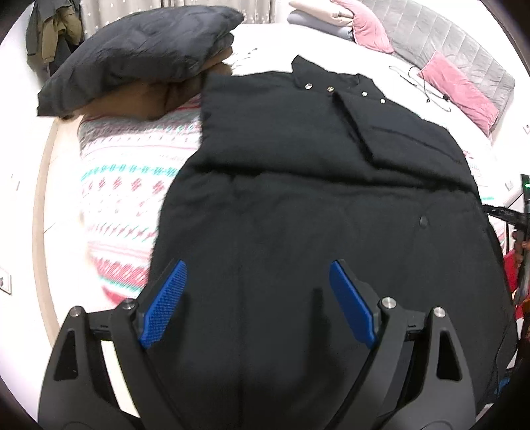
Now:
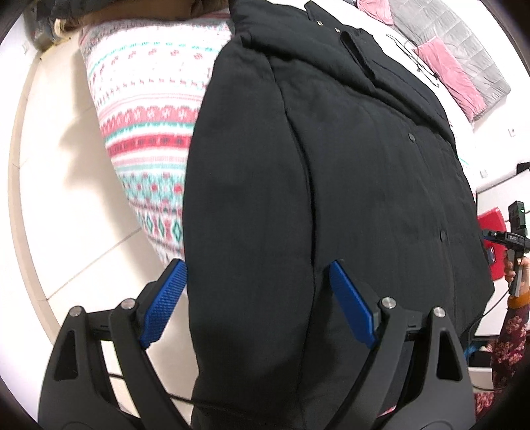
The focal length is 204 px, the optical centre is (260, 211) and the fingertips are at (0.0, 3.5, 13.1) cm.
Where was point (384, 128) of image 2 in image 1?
[383, 237]
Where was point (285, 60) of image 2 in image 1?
[250, 177]
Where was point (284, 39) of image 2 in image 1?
[248, 148]
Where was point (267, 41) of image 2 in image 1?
[226, 158]
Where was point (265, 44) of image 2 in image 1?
[223, 163]
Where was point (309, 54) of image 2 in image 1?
[281, 161]
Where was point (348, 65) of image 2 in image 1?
[336, 154]
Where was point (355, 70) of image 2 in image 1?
[346, 157]
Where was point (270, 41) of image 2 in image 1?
[230, 158]
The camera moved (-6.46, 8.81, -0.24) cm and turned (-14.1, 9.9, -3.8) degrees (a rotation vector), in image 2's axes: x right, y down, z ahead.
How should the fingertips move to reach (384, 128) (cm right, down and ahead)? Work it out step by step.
Match in image 1: (383, 237)
Lens distortion: too large to triangulate
Estimated depth ≈ 20.1 cm
Right of the camera ≈ 15.2 cm
Down from the camera ≈ -10.2 cm
Offset = (right, down, depth) - fingertips = (15.2, -10.2, 20.1) - (0.0, 3.5, 13.1) = (15.2, -13.7, 7.0) cm
Between the fingers? no
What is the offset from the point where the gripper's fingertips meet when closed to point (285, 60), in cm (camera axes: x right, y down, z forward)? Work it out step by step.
Match in image 1: (250, 177)
Lens distortion: too large to triangulate
Estimated depth ≈ 17.8 cm
Right of the camera ≈ 2.7 cm
Down from the camera ≈ -16.7 cm
Offset = (right, down, depth) - fingertips = (2.7, -16.7, 17.8) - (0.0, 3.5, 13.1) = (2.7, -20.2, 4.7) cm
Between the fingers? no
